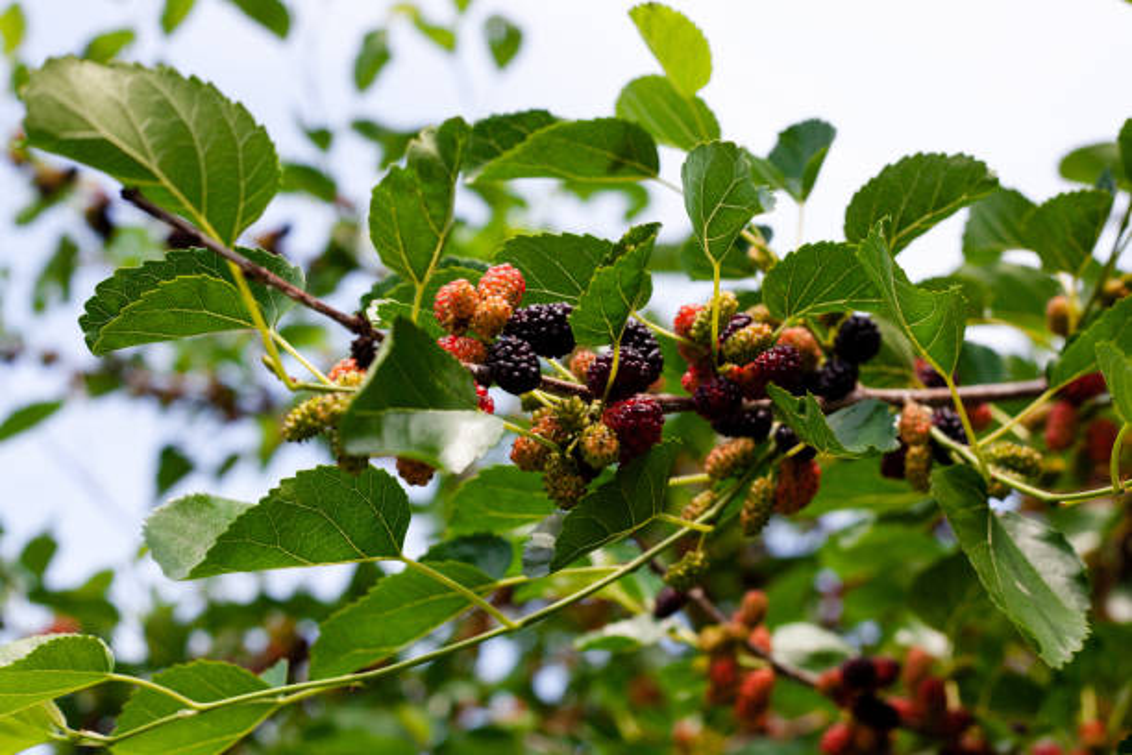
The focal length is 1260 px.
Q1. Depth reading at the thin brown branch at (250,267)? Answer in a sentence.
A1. The depth is 11 inches.

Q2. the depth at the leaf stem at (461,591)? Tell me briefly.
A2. Around 14 inches.

